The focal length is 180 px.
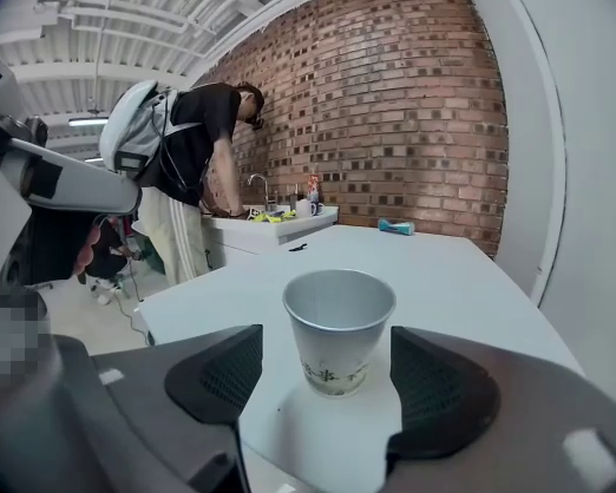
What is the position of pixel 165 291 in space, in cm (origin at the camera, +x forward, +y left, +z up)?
(27.0, 25.2, -8.1)

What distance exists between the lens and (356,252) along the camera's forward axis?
0.46 metres

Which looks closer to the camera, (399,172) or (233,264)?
(233,264)

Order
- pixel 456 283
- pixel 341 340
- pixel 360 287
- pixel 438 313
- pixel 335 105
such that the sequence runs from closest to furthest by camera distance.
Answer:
pixel 341 340 → pixel 360 287 → pixel 438 313 → pixel 456 283 → pixel 335 105

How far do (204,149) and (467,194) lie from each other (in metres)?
1.21

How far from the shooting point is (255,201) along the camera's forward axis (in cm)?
137.6

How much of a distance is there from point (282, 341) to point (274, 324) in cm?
3.0

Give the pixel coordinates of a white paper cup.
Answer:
(339, 327)

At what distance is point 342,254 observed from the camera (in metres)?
0.45

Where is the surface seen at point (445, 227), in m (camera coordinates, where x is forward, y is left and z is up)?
(0.693, -0.640, 0.089)

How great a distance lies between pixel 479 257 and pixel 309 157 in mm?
983

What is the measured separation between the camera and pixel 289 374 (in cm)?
14.4

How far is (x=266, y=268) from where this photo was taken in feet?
1.23

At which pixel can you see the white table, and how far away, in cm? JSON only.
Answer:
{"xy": [450, 278], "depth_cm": 28.8}

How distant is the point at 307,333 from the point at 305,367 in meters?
0.05

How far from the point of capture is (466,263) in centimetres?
34.5

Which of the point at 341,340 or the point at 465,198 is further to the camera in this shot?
the point at 465,198

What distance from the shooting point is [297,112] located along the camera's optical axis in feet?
3.19

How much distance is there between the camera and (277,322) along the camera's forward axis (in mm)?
215
